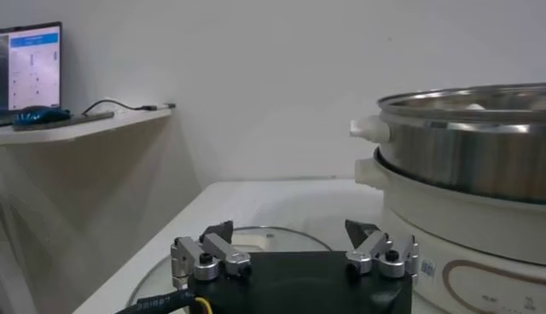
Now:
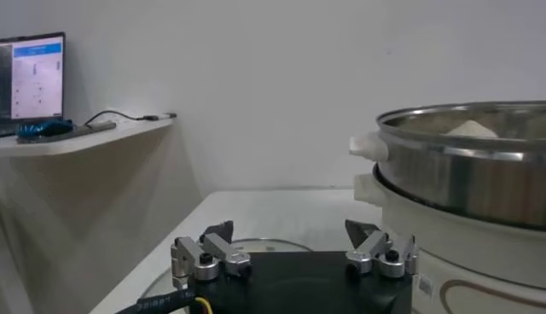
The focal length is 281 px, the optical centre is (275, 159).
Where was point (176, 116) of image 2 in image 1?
[174, 106]
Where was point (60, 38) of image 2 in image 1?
[57, 28]
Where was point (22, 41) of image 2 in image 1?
[19, 31]
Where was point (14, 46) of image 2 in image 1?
[10, 36]
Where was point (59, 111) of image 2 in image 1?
[56, 102]
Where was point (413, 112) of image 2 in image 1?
[415, 96]
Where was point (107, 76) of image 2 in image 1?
[104, 66]
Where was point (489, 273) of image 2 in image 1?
[492, 251]
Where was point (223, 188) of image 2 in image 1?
[222, 179]
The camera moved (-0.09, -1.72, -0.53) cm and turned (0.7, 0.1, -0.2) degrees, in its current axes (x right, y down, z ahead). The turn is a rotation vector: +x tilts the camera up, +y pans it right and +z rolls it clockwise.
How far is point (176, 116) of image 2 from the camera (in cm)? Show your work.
Same point in image 1: (174, 106)
Lens distortion: small
Without the rotation = (174, 106) rotated by (-0.7, -0.1, 0.2) degrees = (174, 109)
Shift in y = 109 − 116 = -7 px, too small to triangulate
Depth by eye ≈ 75.0 cm
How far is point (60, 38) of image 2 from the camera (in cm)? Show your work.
Same point in image 1: (57, 28)
Lens distortion: small
Without the rotation = (57, 28) rotated by (-0.7, -0.1, 0.2) degrees = (58, 31)
Shift in y = 31 − 38 = -7 px, too small to triangulate
Depth by eye ≈ 74.6 cm
